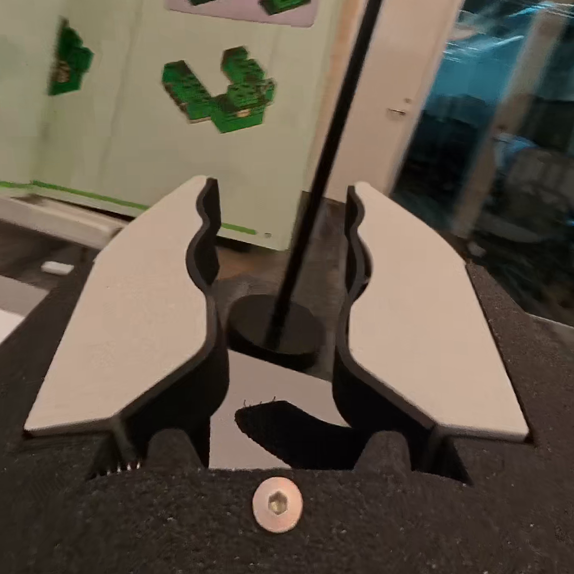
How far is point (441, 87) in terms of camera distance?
3.412m

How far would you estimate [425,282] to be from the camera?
89mm

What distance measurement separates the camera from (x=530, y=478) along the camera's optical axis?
6.2 centimetres

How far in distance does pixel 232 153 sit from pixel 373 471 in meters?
0.172

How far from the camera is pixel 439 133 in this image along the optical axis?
11.729ft

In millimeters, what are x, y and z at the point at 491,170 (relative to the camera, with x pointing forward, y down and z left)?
(3375, -988, -1697)

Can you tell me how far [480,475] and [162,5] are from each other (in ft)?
0.751

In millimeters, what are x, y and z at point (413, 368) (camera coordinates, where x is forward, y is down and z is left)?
(74, 13, -21)

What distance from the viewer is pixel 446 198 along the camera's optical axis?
3805 millimetres

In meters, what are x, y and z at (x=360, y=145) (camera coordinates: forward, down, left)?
(3.476, -1.244, -0.642)

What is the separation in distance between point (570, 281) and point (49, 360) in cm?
361.7

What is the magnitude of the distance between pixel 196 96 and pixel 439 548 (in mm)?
201

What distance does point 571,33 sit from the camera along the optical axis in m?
3.735

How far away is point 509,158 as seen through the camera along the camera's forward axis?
3217 mm

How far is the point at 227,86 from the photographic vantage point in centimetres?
19.6

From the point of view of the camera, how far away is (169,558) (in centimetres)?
5.1
